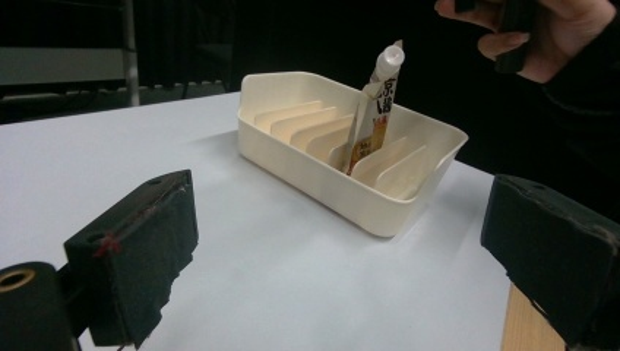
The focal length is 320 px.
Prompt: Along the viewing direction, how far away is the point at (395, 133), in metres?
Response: 0.39

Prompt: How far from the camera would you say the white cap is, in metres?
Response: 0.26

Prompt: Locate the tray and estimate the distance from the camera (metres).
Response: (322, 186), 0.32m

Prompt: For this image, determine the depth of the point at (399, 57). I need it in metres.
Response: 0.26

